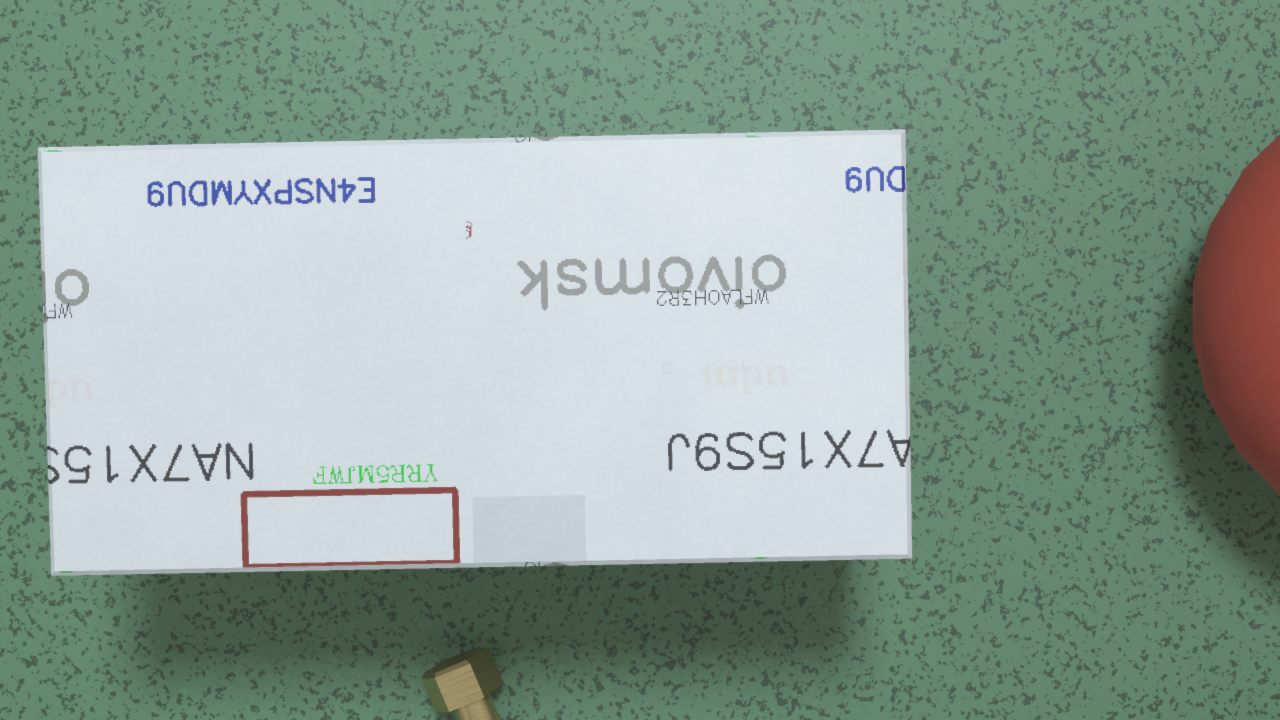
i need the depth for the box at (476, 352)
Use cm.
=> 29 centimeters
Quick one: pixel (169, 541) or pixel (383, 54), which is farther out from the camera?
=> pixel (383, 54)
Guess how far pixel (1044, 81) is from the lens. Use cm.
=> 36 centimeters
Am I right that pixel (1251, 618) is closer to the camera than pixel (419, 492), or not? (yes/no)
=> no
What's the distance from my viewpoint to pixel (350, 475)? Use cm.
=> 29 centimeters
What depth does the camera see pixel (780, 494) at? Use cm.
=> 29 centimeters
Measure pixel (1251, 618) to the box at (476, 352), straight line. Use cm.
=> 17 centimeters
